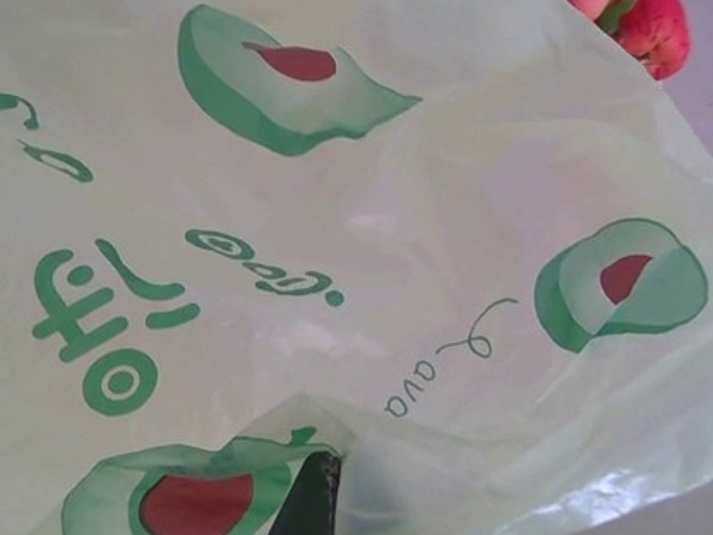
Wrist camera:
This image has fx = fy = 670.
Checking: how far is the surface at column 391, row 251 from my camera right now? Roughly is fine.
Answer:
The surface at column 391, row 251 sits about 30 cm away.
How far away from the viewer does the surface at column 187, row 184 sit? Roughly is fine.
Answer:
29 cm from the camera.
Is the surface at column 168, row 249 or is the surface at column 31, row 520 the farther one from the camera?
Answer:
The surface at column 168, row 249 is deeper.
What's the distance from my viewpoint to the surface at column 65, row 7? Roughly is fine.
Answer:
Depth: 27 cm.
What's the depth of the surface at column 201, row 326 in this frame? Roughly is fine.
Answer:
26 cm.
